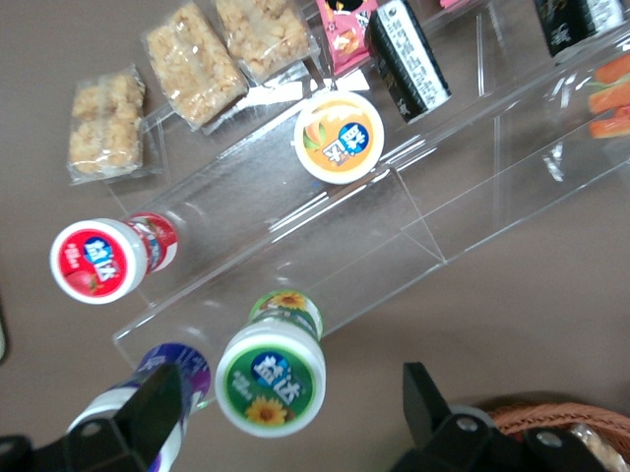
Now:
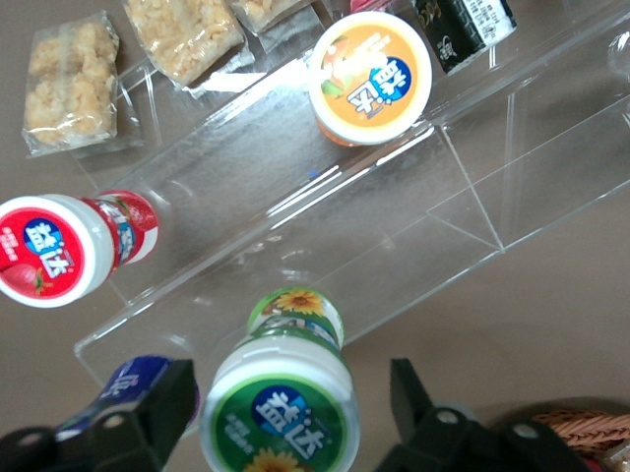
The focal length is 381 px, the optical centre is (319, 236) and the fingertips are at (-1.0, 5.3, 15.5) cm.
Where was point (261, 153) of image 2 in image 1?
[260, 184]
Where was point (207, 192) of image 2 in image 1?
[216, 214]
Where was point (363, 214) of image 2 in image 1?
[338, 234]
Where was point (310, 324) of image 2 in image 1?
[294, 315]
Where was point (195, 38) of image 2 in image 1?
[208, 90]
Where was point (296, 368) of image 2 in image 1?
[282, 341]
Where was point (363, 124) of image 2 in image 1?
[334, 169]
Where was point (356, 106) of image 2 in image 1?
[329, 157]
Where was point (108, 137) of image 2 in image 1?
[136, 168]
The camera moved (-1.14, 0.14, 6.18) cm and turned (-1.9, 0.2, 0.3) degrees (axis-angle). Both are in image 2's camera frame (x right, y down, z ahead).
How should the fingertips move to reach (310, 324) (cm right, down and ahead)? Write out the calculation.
Match in image 1: (294, 315)
Lens distortion: small
Without the rotation = (294, 315) rotated by (1.9, -0.2, -0.3) degrees = (293, 302)
Shift in y = 302 - 324 = -22 px
Pixels from centre = 302 - 236 = 66 px
Depth = (focal length * move down - pixels from centre * move ahead) / shift = (381 * 0.14 - 66 * 6.18) / (-22) = (53.34 - 407.88) / (-22) = -354.54 / (-22) = 16.1 cm
Right of the camera = (x - centre x) * depth / focal length = (310 - 319) * 16.1 / 381 = -0.4 cm
Down from the camera = (y - centre y) * depth / focal length = (324 - 236) * 16.1 / 381 = 3.7 cm
Offset = (right, down, depth) - fingertips = (-0.4, 3.7, 16.1) - (-1.0, 5.3, 15.5) = (0.6, -1.6, 0.6) cm
Is that point where the fingertips would close? maybe
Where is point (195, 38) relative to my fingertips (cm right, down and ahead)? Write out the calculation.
Match in image 1: (208, 90)
Lens distortion: small
Without the rotation = (208, 90) rotated by (1.9, -0.2, -0.3) degrees = (204, 76)
Shift in y = 76 - 38 = 38 px
Pixels from centre = 76 - 236 = -160 px
Depth = (focal length * move down - pixels from centre * move ahead) / shift = (381 * 0.14 - (-160) * 6.18) / 38 = (53.34 - (-988.8)) / 38 = 1042.14 / 38 = 27.4 cm
Right of the camera: about -9.0 cm
Down from the camera: about -14.4 cm
Offset = (right, down, depth) - fingertips = (-9.0, -14.4, 27.4) - (-1.0, 5.3, 15.5) = (-8.0, -19.7, 11.9) cm
Is that point where the fingertips would close? no
